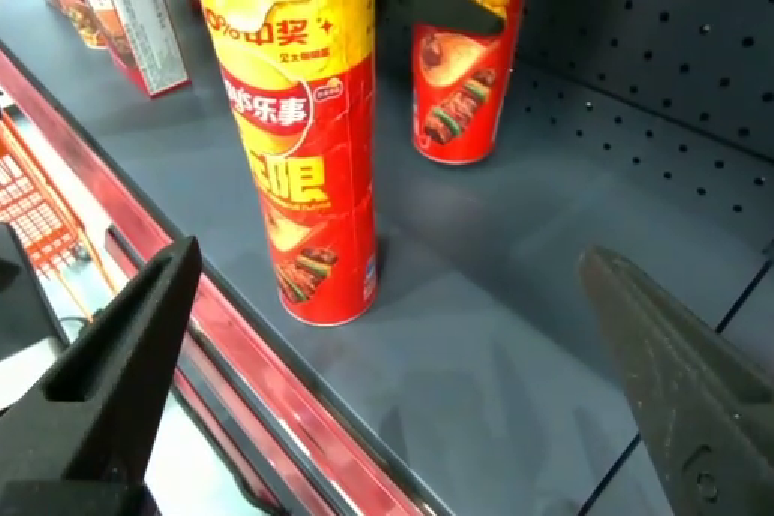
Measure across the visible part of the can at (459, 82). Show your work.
True size: about 6.5 cm
Opposite edges: (414, 82), (507, 82)
Apparent size = 507 - 414 = 93 px
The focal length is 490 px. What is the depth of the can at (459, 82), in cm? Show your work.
Depth = focal length * true size / apparent size = 490 * 6.5 / 93 = 34.2 cm
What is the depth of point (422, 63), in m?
0.344
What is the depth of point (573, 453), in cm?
26.2
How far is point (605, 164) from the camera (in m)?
0.409
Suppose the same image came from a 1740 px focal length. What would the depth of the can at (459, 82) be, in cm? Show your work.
Depth = focal length * true size / apparent size = 1740 * 6.5 / 93 = 121.6 cm
